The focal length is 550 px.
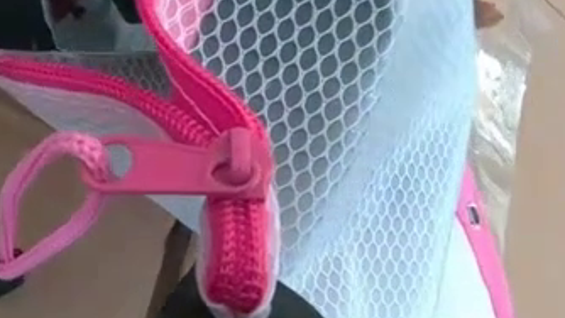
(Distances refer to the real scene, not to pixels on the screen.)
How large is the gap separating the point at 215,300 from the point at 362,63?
0.074 m

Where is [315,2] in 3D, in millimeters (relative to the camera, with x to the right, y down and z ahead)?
(7, -35, 130)

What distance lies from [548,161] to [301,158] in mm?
285

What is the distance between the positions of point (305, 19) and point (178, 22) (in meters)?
0.030

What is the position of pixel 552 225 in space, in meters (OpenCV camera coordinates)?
(0.154, 0.040, 0.352)

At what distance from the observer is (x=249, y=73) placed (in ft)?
0.410

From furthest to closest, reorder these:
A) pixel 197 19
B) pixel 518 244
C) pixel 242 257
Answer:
1. pixel 518 244
2. pixel 197 19
3. pixel 242 257

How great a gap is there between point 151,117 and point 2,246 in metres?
0.059

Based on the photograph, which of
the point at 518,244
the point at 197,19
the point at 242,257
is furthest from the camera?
the point at 518,244

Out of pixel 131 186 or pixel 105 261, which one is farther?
pixel 105 261

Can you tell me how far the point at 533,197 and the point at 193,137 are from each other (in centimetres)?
29.6

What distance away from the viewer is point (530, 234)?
331mm

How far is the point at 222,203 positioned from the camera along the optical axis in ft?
0.295

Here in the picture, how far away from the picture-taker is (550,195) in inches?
14.24

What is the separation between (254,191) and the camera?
9.0 cm

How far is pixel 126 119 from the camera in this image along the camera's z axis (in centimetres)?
11.2

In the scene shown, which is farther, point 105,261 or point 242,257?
point 105,261

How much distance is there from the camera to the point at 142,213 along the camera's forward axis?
165 mm

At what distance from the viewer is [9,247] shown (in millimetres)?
129

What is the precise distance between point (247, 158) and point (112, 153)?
0.027 m

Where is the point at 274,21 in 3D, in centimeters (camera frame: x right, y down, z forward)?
(-0.2, -3.0, 12.6)

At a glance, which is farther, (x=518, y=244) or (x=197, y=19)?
(x=518, y=244)

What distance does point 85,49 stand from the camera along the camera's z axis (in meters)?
0.130
